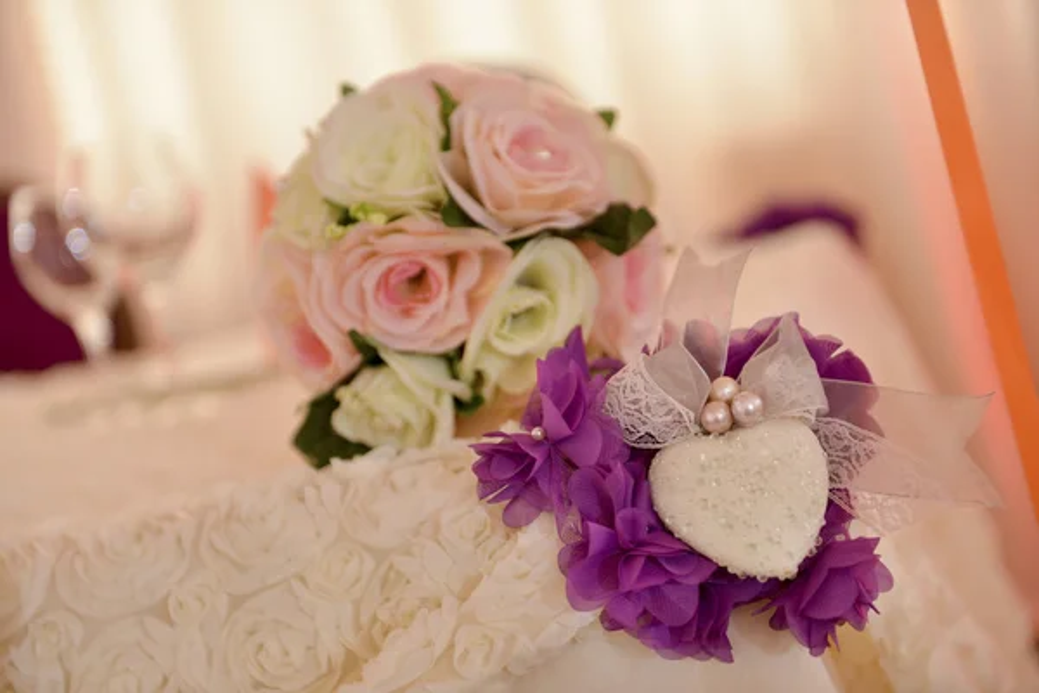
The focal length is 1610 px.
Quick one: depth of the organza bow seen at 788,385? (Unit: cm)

About 64.6 centimetres from the camera.

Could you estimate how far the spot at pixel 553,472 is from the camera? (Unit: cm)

65.9 centimetres or so.

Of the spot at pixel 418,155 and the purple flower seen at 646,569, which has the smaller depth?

Going with the purple flower seen at 646,569.

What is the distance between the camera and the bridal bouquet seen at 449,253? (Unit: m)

0.800 metres.

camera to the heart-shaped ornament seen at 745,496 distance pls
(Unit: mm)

Estimated at 633 millimetres.

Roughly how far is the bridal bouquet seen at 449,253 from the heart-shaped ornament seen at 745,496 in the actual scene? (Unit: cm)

Straight line: 23.4 centimetres.

